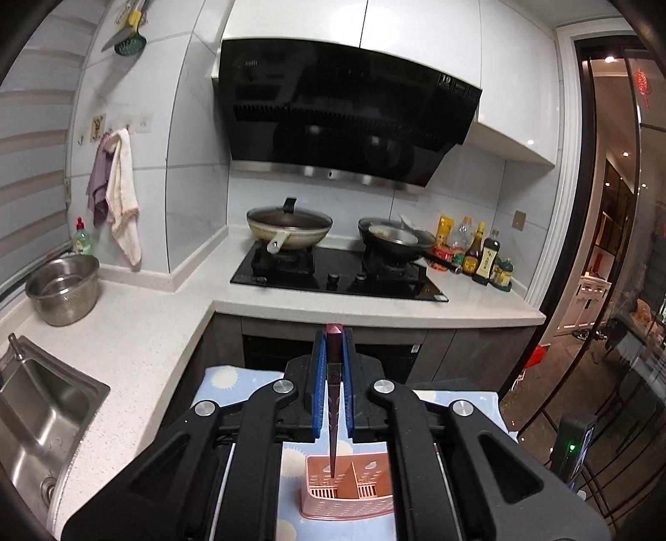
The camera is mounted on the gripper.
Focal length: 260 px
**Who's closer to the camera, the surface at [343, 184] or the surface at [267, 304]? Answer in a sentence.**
The surface at [267, 304] is nearer the lens.

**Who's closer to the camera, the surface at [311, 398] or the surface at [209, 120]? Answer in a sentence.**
The surface at [311, 398] is nearer the lens.

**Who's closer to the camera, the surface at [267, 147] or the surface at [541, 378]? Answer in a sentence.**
The surface at [267, 147] is nearer the lens.

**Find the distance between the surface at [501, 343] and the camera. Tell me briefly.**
About 34.8 inches from the camera.

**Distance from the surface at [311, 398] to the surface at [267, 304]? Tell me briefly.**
Roughly 25.6 inches.

